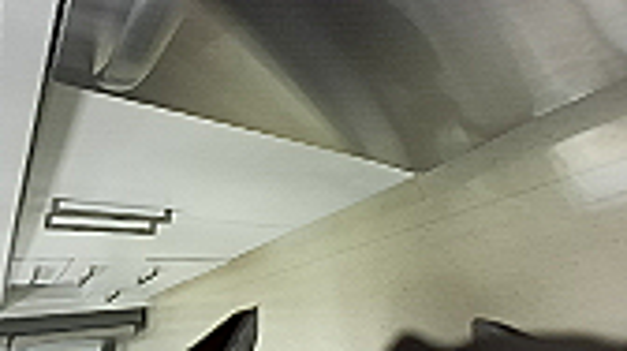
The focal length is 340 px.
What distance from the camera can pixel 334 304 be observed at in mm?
1078

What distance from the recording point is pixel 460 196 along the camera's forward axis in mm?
825

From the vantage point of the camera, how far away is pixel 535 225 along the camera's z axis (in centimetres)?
70.8

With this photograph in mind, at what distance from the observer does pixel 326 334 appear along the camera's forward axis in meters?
1.083

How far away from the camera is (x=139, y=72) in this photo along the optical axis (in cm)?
29.5

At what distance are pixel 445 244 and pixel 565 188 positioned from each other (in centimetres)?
27.9

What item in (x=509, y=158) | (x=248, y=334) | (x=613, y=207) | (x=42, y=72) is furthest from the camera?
(x=509, y=158)

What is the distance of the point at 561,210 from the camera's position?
0.679m

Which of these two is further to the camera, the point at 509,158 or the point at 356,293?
the point at 356,293

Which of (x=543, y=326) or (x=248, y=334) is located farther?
(x=543, y=326)

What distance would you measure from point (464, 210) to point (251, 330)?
797 mm

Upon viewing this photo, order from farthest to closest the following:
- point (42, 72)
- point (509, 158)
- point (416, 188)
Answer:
point (416, 188), point (509, 158), point (42, 72)

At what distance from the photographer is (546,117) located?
71.5 centimetres

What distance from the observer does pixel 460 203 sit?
822 millimetres

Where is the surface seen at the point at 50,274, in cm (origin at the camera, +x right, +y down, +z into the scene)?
(-95.8, 36.3, 122.7)

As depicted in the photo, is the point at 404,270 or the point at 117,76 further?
the point at 404,270

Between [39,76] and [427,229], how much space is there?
823 millimetres

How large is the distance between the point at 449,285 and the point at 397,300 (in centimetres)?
15.7

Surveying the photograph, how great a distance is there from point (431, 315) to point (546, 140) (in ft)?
1.595

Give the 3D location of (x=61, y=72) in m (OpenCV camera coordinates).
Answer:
(-0.247, -0.101, 0.331)

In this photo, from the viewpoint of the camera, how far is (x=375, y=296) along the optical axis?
0.966 meters

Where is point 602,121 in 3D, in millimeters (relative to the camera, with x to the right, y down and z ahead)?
(557, -104, 646)

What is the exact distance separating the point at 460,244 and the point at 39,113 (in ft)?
2.734
